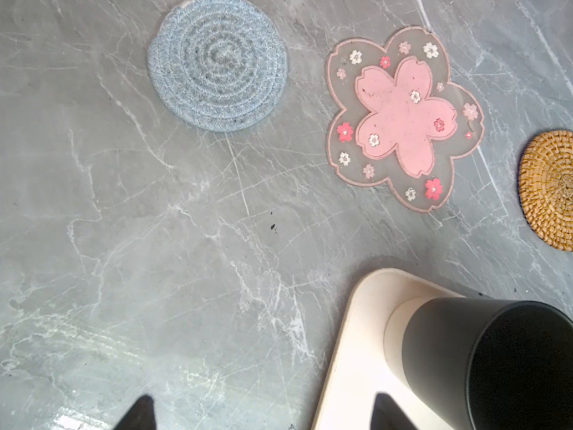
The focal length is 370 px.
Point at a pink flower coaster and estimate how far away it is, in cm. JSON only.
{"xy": [409, 123], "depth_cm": 32.5}
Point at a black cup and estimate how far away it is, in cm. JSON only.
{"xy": [497, 364], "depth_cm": 27.4}
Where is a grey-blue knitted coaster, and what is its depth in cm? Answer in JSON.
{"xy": [217, 49], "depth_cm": 29.3}
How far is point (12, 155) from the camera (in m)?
0.261
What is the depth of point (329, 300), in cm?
29.6
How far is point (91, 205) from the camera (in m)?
0.268
